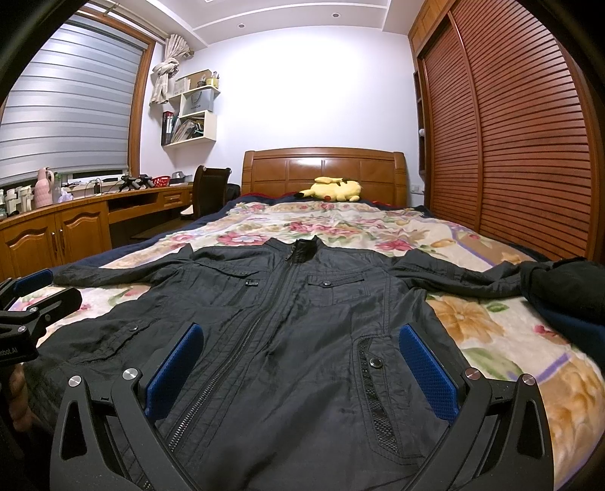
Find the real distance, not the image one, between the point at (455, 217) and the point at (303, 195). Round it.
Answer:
4 ft
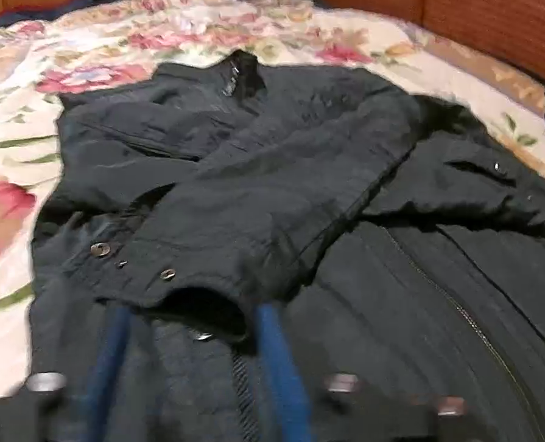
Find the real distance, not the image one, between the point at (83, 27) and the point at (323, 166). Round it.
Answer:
4 ft
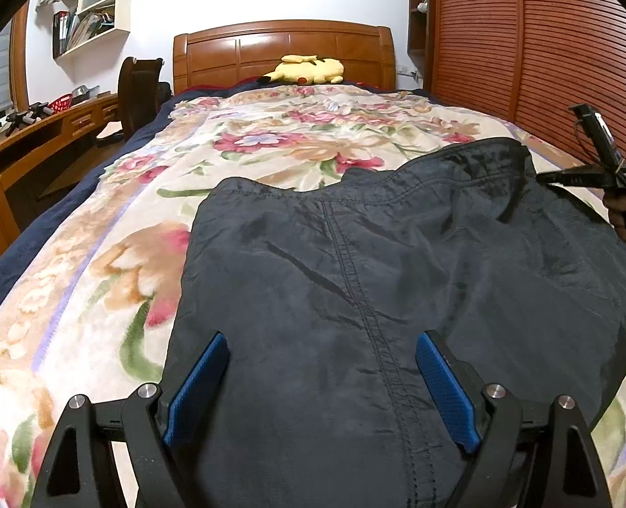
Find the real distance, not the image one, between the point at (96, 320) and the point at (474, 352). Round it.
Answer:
1 ft
